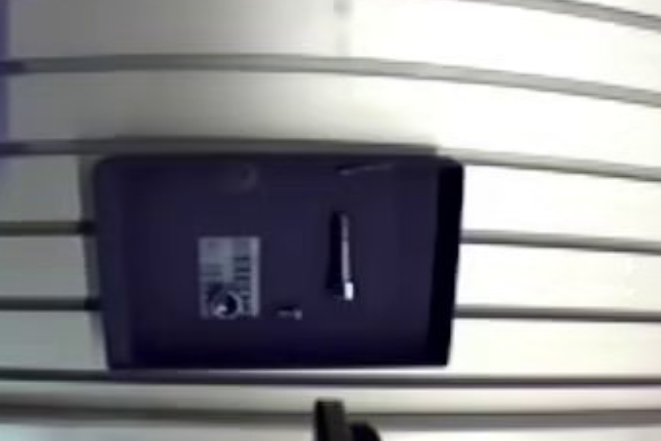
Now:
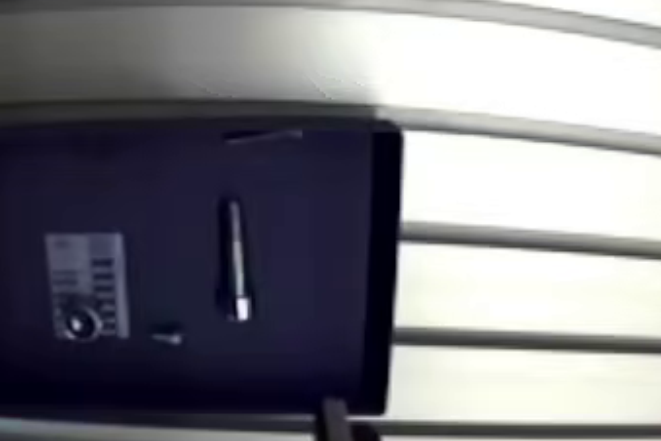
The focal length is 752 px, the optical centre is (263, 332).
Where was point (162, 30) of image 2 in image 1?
[285, 88]
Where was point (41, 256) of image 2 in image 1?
[195, 254]
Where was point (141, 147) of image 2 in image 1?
[275, 174]
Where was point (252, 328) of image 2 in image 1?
[352, 306]
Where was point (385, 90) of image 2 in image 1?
[441, 135]
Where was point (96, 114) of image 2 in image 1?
[238, 149]
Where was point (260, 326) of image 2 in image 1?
[358, 305]
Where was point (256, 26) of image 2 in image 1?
[352, 88]
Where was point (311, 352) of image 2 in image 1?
[392, 324]
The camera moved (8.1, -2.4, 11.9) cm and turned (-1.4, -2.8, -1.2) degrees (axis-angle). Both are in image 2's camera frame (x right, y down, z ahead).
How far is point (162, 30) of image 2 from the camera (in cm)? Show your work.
In image 1: (285, 88)
Lens distortion: too large to triangulate
Estimated depth ~ 29.1 cm
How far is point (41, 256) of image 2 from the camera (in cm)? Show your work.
In image 1: (195, 254)
Lens distortion: too large to triangulate
Estimated depth ~ 32.6 cm
